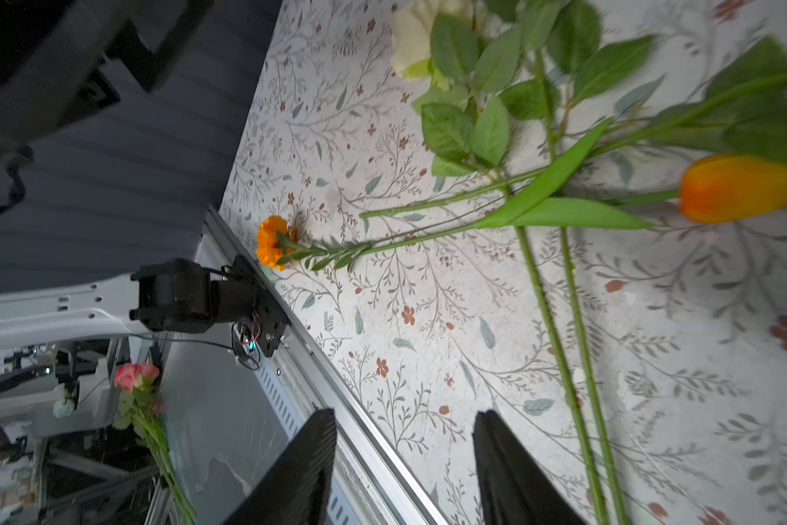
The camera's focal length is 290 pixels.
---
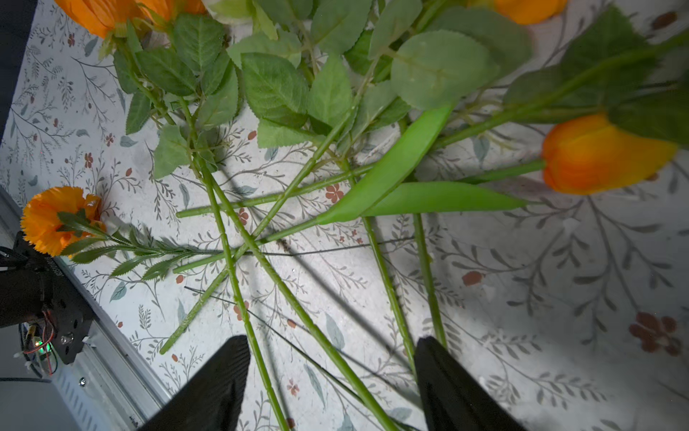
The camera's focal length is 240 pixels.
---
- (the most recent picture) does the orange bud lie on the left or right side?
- right
